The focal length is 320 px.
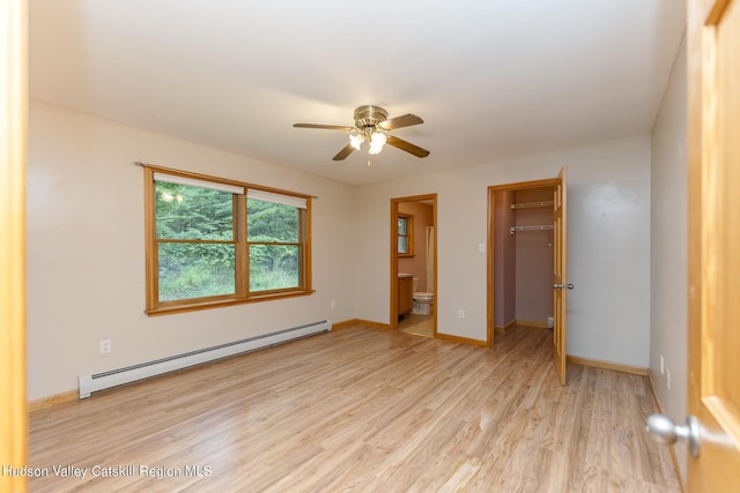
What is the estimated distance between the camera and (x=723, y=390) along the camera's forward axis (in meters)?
0.55

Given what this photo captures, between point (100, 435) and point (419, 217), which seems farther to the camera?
point (419, 217)

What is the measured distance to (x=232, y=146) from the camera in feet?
11.2

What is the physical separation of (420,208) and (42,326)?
5.92m

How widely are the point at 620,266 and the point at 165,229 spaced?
452cm

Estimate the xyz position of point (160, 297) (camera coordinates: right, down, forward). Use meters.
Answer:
(-2.06, 0.50, 3.17)

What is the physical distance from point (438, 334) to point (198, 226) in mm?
3274

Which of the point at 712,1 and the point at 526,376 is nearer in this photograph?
the point at 712,1

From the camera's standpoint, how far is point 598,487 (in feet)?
5.45

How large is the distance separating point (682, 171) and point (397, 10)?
1.77m

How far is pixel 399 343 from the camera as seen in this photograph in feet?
13.9

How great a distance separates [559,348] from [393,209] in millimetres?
2843

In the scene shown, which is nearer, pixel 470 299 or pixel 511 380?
pixel 511 380

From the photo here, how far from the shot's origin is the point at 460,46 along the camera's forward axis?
69.8 inches

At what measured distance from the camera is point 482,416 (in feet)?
7.80

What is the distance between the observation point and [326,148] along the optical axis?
3.46 m

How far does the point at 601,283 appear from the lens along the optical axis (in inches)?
130

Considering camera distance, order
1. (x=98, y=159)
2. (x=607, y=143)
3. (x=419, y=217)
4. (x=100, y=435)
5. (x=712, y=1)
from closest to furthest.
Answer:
(x=712, y=1), (x=100, y=435), (x=98, y=159), (x=607, y=143), (x=419, y=217)

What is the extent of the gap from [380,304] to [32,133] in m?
4.17

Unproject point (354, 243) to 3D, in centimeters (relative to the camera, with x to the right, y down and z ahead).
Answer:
(-26, -6, 539)

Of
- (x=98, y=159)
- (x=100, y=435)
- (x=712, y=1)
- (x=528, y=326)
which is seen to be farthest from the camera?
(x=528, y=326)

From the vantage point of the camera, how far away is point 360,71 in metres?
2.01

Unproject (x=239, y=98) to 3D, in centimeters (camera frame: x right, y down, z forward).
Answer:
(-95, -109, 237)
